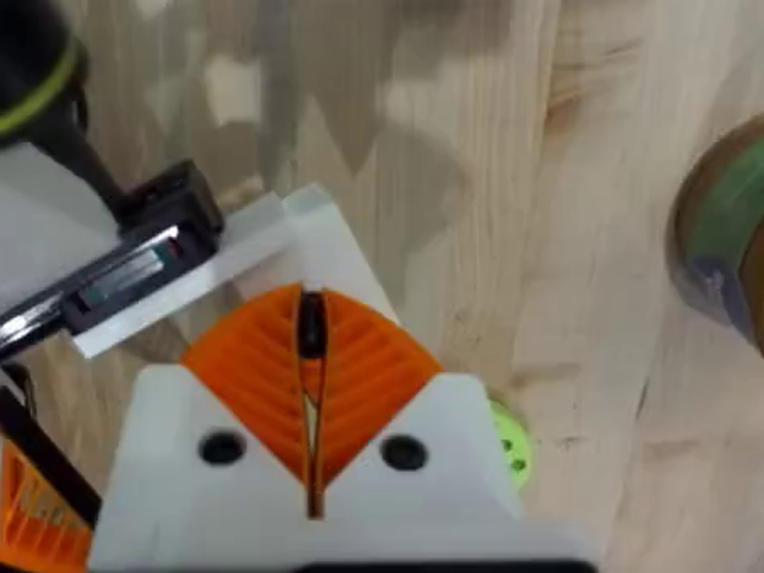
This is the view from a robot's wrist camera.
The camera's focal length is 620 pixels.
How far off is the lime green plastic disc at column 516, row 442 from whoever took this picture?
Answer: Around 40.2 cm.
